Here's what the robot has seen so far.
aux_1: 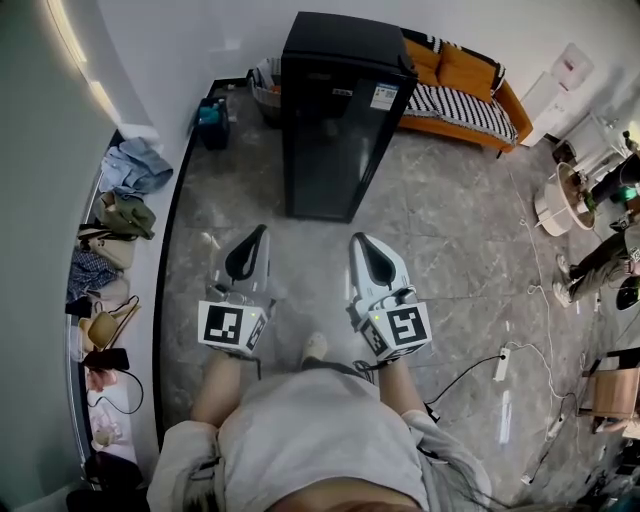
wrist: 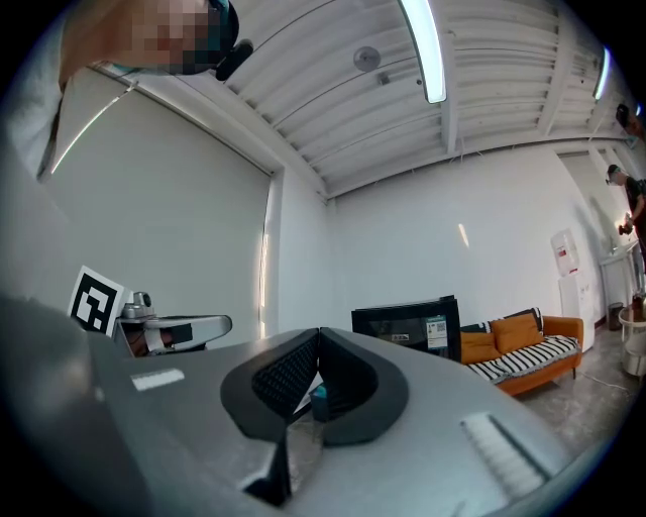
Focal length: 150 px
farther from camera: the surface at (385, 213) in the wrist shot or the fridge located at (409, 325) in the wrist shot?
the surface at (385, 213) in the wrist shot
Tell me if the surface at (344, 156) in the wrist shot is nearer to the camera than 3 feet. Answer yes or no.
no
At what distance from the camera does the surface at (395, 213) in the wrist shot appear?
6.1 feet
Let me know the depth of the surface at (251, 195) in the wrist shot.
4.7 feet
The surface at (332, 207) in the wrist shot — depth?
7.8 feet
